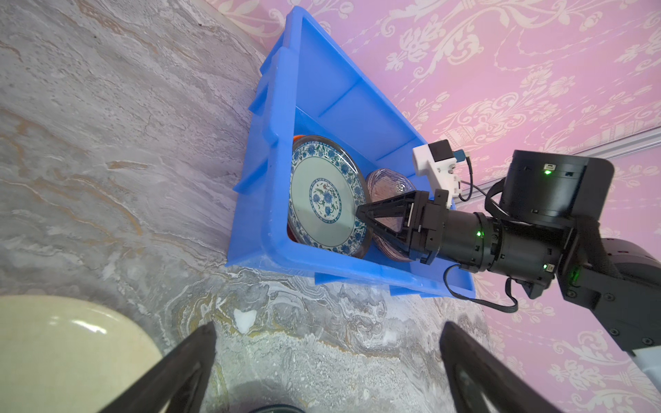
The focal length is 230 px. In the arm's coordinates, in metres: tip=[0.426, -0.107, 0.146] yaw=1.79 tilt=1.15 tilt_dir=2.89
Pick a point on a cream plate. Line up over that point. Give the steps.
Cream plate: pixel (71, 357)
Where the gripper would land: (206, 334)
Gap right in the picture ≈ -0.071 m
Gap up in the picture ≈ -0.010 m
Picture right, in the arm's axes = (cos(yaw), sin(yaw)) = (cos(1.79), sin(1.79)) = (-0.217, 0.976)
Picture up, in the arm's axes = (-sin(yaw), cos(yaw)) = (-0.976, -0.217)
Move = gap right × picture right + gap up × picture up = -0.071 × (-0.217, 0.976) + (-0.010) × (-0.976, -0.217) = (0.025, -0.067) m
Target = tip + move = (0.426, -0.107) + (0.025, -0.067) = (0.451, -0.174) m
Distance to move = √(0.025² + (-0.067)²) = 0.072 m
Already lined up (within 0.02 m)? 0.072 ≥ 0.02, so no
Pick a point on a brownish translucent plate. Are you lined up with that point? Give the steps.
Brownish translucent plate: pixel (390, 182)
Where the gripper would land: (206, 334)
Gap right in the picture ≈ 0.240 m
Gap up in the picture ≈ 0.217 m
Picture right, in the arm's axes = (cos(yaw), sin(yaw)) = (cos(1.79), sin(1.79)) = (-0.217, 0.976)
Picture up, in the arm's axes = (-sin(yaw), cos(yaw)) = (-0.976, -0.217)
Move = gap right × picture right + gap up × picture up = 0.240 × (-0.217, 0.976) + 0.217 × (-0.976, -0.217) = (-0.264, 0.187) m
Target = tip + move = (0.426, -0.107) + (-0.264, 0.187) = (0.162, 0.080) m
Distance to move = √((-0.264)² + 0.187²) = 0.324 m
Lined up (within 0.02 m)? 0.324 ≥ 0.02, so no
